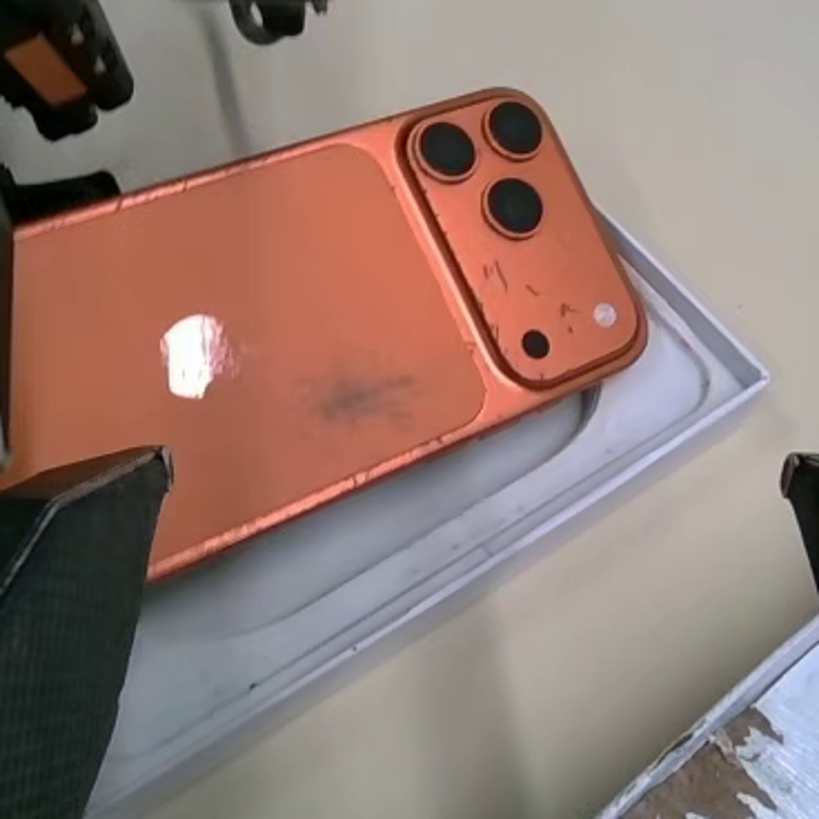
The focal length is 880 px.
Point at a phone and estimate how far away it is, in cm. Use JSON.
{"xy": [310, 314], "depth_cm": 18.1}
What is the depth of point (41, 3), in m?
0.128
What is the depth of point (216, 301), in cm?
17.6
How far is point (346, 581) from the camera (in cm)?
19.3
